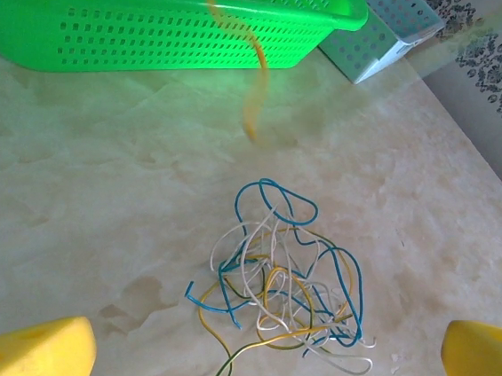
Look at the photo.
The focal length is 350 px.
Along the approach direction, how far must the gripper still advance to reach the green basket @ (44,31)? 17 centimetres from the fingertips.
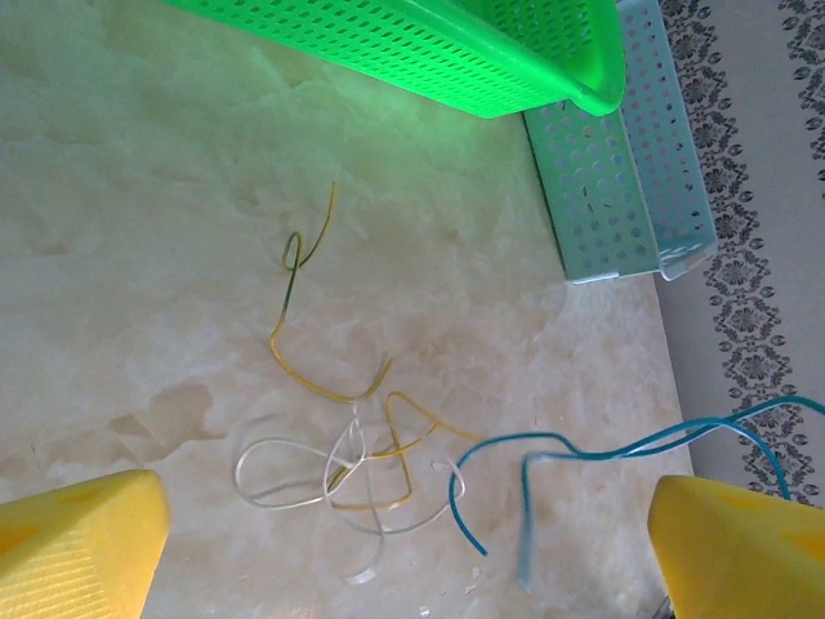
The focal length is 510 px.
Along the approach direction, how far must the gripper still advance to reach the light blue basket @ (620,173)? 34 centimetres from the fingertips.
